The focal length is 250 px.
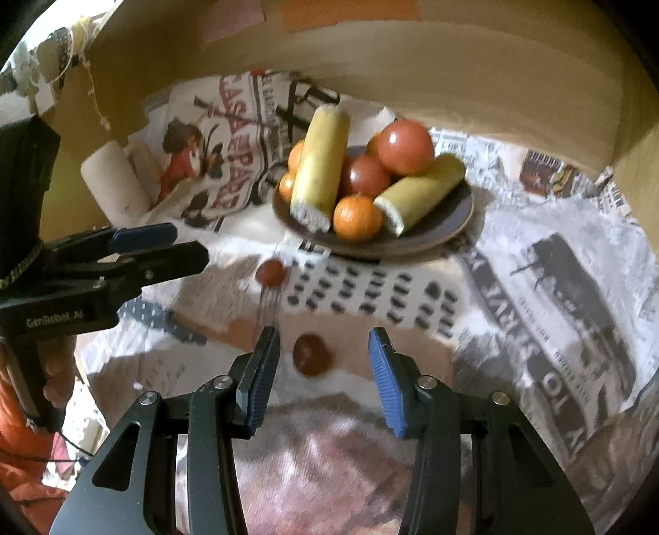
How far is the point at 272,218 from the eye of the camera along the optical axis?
247 millimetres

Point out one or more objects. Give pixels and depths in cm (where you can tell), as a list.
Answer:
- wooden shelf wall (453, 62)
- white paper roll (115, 185): 27.8 cm
- printed newspaper sheets (556, 288)
- dark plate (449, 231): 17.6 cm

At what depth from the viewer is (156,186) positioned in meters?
0.361

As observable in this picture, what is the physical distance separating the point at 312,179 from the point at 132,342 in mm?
196

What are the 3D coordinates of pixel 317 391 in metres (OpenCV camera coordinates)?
(-0.003, 0.065, 0.129)

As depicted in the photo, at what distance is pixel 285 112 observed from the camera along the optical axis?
0.276 m

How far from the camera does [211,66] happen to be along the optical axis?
33.8 centimetres

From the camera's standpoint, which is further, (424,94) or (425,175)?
(424,94)

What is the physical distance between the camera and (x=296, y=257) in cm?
20.9

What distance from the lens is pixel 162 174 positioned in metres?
0.355

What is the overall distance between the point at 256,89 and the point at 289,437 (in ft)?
1.166

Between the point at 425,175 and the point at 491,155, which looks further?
the point at 491,155

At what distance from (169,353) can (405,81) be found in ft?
1.349

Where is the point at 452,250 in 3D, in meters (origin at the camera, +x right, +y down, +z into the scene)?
(0.102, -0.018, 0.183)

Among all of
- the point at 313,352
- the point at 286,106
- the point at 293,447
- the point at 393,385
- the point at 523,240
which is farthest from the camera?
the point at 286,106

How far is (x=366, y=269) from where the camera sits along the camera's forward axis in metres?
0.187

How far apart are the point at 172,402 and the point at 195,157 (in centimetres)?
36.8

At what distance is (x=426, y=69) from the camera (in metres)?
0.240
